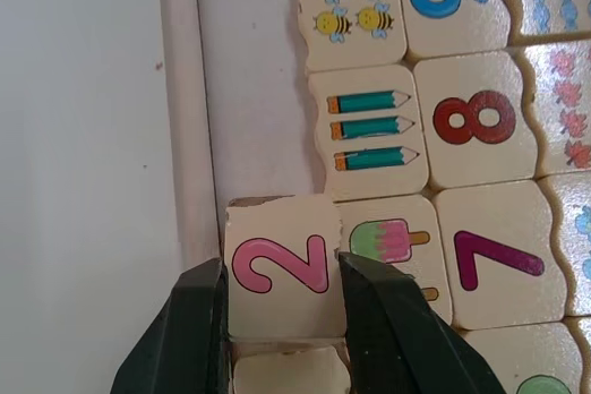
the yellow tile at (368, 136) grasp width: 2.8 centimetres
